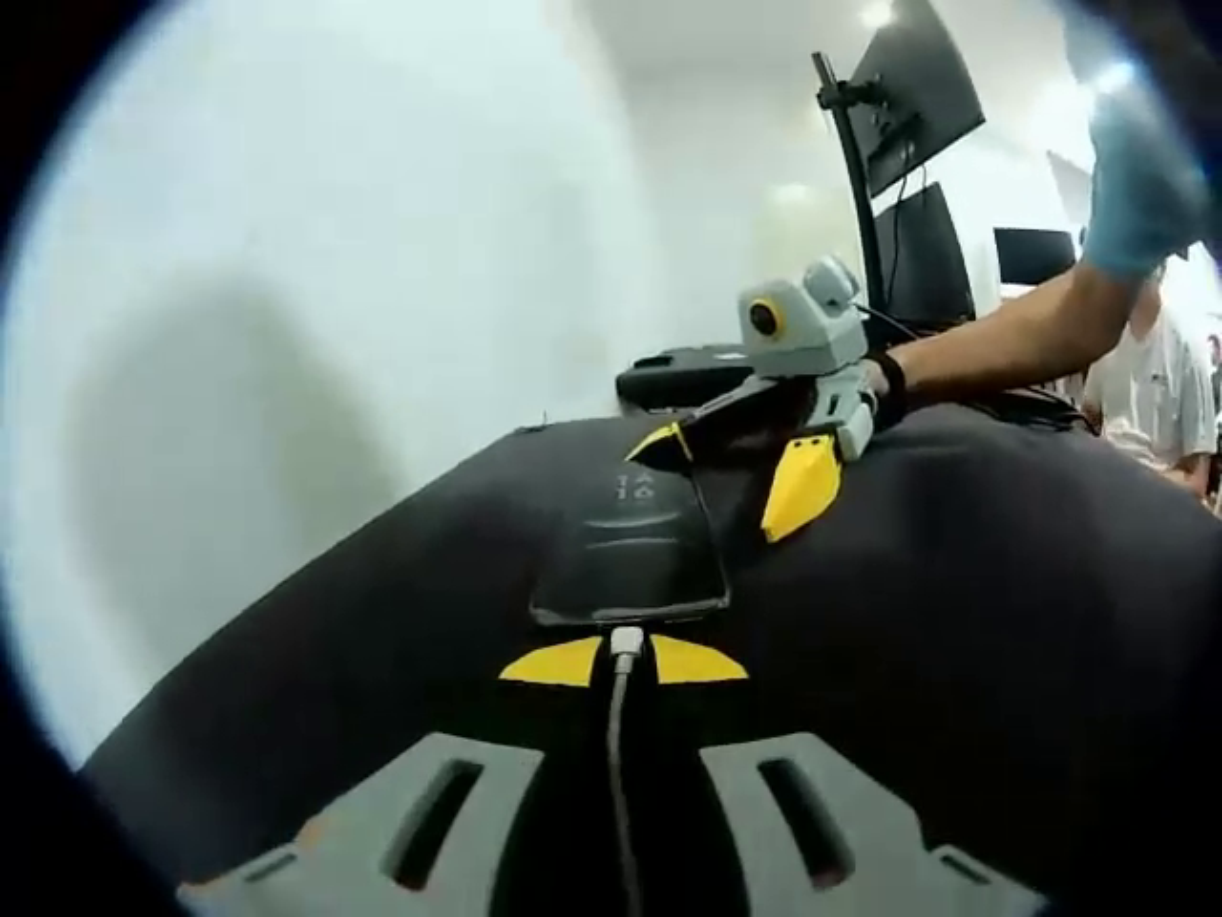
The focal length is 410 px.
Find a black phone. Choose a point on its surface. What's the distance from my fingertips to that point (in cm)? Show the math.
Where the fingertips would meet: pixel (610, 616), depth ~ 12.4 cm
Black phone: pixel (634, 554), depth ~ 17.3 cm
Ahead = object depth - fingertip depth = 17.3 - 12.4 = 4.9 cm
Right of the fingertips ~ 1.0 cm
Down from the fingertips ~ -0.9 cm
Straight-line distance = sqrt(ahead**2 + right**2 + down**2) = sqrt(4.9**2 + 1.0**2 + (-0.9)**2) = 5.1 cm
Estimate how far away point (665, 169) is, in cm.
169.3
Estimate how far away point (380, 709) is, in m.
0.098
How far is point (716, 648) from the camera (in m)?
0.119
